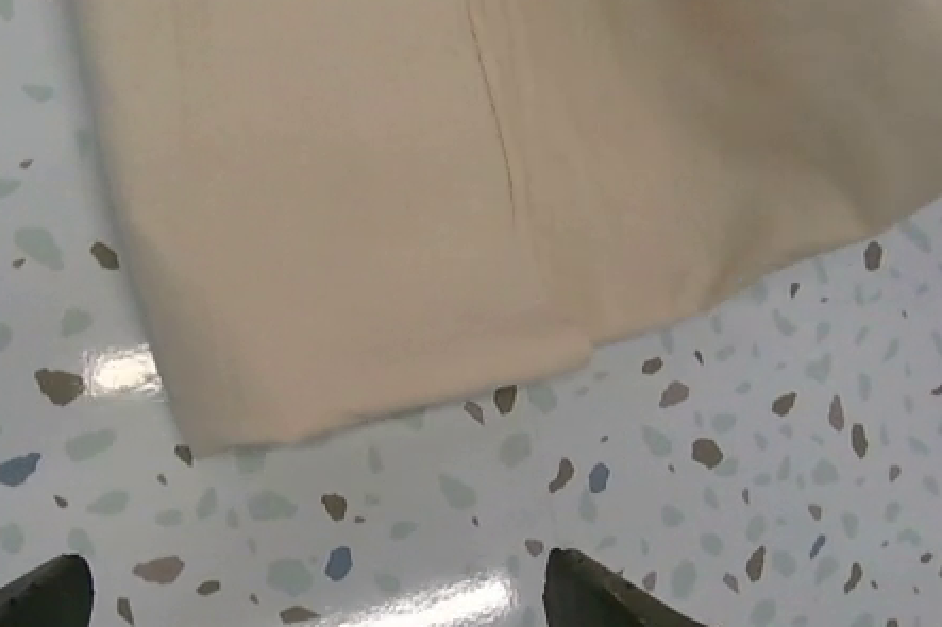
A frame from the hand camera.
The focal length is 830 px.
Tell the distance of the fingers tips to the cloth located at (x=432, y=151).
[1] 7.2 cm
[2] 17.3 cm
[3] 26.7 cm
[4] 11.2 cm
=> 3
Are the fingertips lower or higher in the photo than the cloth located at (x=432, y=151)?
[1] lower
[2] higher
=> 1
